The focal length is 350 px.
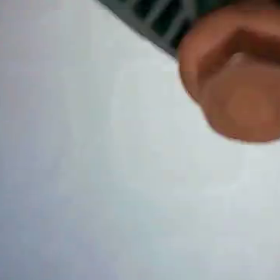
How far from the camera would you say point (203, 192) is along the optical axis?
0.898 feet

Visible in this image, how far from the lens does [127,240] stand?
0.278 m

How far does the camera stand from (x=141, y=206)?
0.909ft

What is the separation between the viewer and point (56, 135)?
0.910ft

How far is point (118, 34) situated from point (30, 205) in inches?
5.94

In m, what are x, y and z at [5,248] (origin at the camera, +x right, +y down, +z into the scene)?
(-0.107, 0.087, 0.283)

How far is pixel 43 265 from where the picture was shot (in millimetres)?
282

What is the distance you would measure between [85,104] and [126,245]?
118 mm

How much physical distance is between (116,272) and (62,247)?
0.047 m

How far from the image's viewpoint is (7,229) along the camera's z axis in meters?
0.283

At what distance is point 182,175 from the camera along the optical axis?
27.4 cm

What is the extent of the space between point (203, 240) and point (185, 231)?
0.016 m

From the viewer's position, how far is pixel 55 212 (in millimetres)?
280

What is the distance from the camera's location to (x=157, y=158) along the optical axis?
10.80 inches

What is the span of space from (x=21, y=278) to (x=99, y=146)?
0.402 feet

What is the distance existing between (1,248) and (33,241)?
0.026 m

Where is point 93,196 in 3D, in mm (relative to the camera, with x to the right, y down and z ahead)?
(-37, 45, 278)

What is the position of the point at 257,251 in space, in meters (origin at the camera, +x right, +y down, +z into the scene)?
(0.094, 0.089, 0.272)
